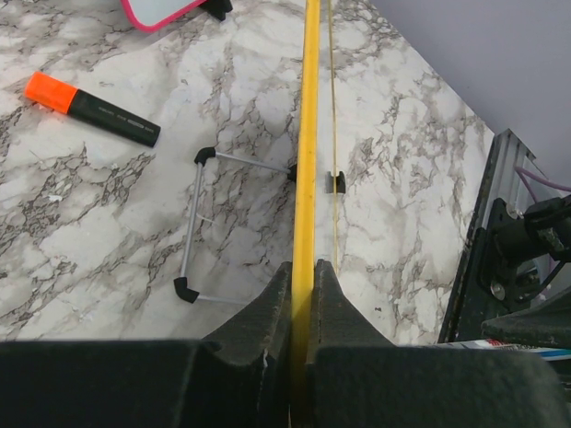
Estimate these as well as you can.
Operator: What depth does the camera see pixel 349,119 at (mm)?
Robot: 553 millimeters
Operator: What depth does the camera see pixel 327,129 at (mm)?
Robot: 523 millimeters
Operator: What depth does the camera see pixel 320,242 at (mm)?
Robot: 439 millimeters
Operator: What depth does the camera see pixel 285,338 at (mm)?
Robot: 81 millimeters
